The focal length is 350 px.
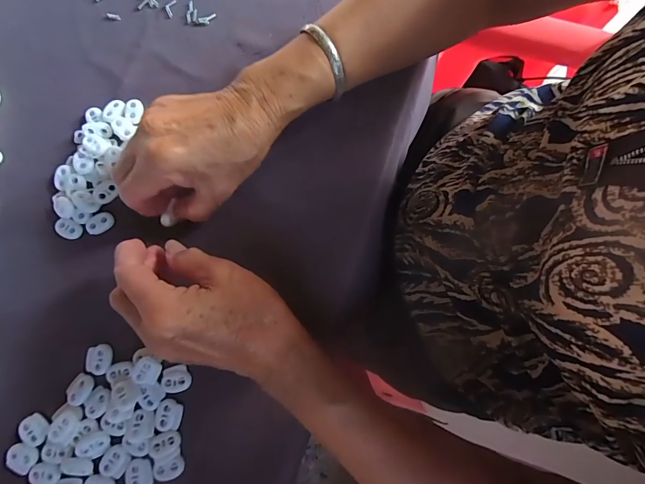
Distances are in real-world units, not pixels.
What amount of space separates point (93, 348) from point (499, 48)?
18.88 inches

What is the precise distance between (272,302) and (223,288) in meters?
0.032

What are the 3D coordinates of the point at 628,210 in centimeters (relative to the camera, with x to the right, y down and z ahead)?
(14.9, -1.6, 16.7)

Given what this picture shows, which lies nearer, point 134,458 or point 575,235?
point 575,235

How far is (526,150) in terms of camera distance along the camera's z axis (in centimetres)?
25.0

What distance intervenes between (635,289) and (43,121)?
1.484ft

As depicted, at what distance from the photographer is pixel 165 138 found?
23.0 cm

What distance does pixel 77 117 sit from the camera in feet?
1.068

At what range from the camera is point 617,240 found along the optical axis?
6.59 inches

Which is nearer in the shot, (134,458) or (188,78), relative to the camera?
(134,458)

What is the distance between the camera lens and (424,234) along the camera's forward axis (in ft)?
1.011

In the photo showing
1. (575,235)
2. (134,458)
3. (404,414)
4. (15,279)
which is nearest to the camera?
(575,235)

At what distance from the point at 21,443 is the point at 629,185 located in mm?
438

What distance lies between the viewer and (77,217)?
12.03 inches

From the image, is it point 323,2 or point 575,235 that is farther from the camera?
point 323,2

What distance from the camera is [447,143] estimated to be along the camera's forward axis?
1.092 feet

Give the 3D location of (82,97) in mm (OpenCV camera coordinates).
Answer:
(-221, -135, 327)

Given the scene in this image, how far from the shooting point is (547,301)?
0.204m

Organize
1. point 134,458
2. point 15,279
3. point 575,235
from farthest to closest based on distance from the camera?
1. point 15,279
2. point 134,458
3. point 575,235

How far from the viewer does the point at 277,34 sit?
0.322 meters

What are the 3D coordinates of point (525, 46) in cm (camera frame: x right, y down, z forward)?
(21.4, -20.6, 35.1)

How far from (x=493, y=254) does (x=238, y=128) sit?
0.207 meters

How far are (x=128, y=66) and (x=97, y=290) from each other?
0.679ft
